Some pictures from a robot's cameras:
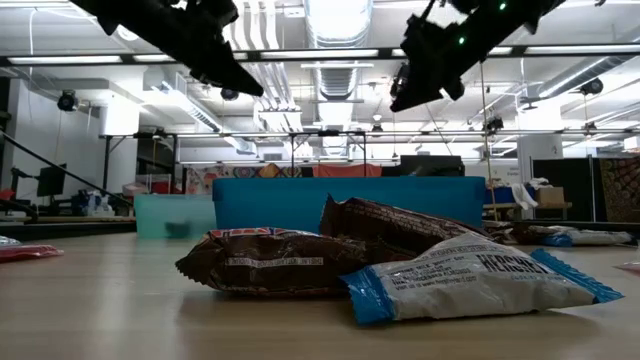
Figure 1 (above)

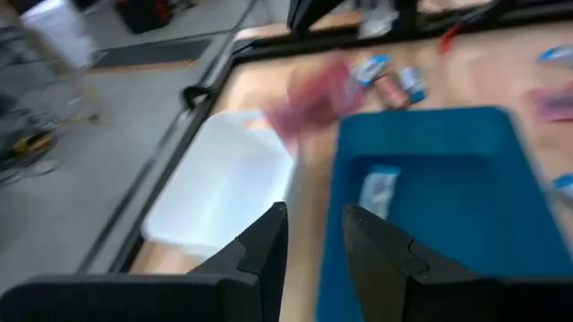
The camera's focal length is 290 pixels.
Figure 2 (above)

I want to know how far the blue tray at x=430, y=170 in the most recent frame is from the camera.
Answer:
0.36 metres
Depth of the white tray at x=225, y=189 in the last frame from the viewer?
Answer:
0.41 metres
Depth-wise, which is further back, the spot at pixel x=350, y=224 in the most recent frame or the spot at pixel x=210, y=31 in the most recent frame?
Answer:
The spot at pixel x=210, y=31 in the most recent frame
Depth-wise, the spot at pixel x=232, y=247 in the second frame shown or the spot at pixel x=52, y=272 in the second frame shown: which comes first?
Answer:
The spot at pixel x=232, y=247 in the second frame shown
